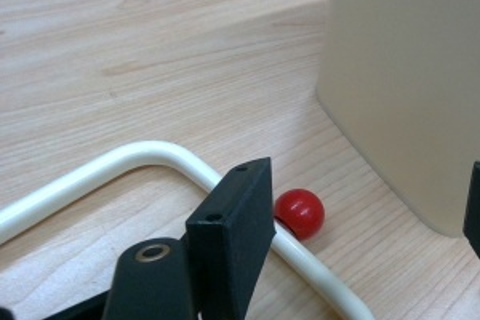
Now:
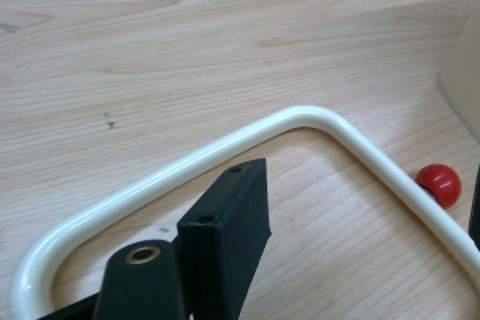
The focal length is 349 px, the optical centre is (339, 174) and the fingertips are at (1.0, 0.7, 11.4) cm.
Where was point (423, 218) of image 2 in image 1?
[280, 254]
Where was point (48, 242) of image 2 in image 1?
out of view
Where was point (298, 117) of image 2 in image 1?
[135, 156]
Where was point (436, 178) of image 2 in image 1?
[292, 206]
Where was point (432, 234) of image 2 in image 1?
[293, 270]
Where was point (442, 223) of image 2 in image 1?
[297, 258]
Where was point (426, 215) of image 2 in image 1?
[281, 250]
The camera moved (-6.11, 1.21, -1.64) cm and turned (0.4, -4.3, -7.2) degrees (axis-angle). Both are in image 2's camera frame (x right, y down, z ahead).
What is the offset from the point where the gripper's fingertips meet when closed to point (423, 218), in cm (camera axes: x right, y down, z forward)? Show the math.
Same point in image 1: (280, 254)
Lens distortion: small
With the camera's turn undone = (280, 254) rotated by (-0.4, 4.3, 7.2) degrees = (297, 249)
Disparity in x = 297 - 423 = -126 px
Pixels from centre = 297 - 339 = -42 px
Depth = (focal length * move right - pixels from centre * move ahead) / disparity = (349 * (-6.11) - (-42) * (-1.64)) / (-126) = (-2132.39 - 68.88) / (-126) = -2201.27 / (-126) = 17.5 cm
Right of the camera = (x - centre x) * depth / focal length = (423 - 339) * 17.5 / 349 = 4.2 cm
Down from the camera = (y - centre y) * depth / focal length = (218 - 174) * 17.5 / 349 = 2.2 cm
Offset = (right, down, depth) - fingertips = (4.2, 2.2, 17.5) - (1.0, 0.7, 11.4) = (3.2, 1.5, 6.1) cm
Between the fingers? no
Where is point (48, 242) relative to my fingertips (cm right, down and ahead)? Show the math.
Same point in image 1: out of view, so can't triangulate
Depth ~ 13.1 cm
Right of the camera ~ -11.1 cm
Down from the camera ~ 2.6 cm
Offset = (right, down, depth) - fingertips = (-11.1, 2.6, 13.1) - (1.0, 0.7, 11.4) = (-12.1, 1.9, 1.7) cm
Between the fingers? no
